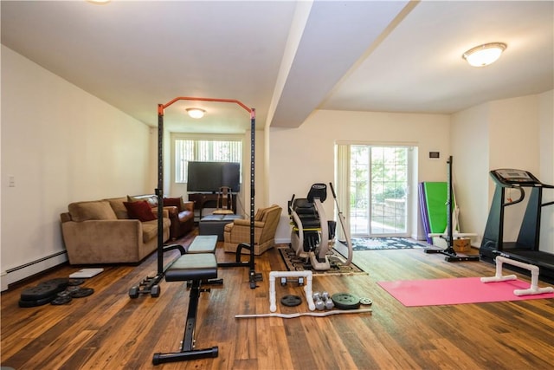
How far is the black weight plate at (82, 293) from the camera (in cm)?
270.1
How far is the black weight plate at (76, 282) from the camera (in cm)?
302.3
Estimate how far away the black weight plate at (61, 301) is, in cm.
252.7
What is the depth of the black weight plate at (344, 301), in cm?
251.6
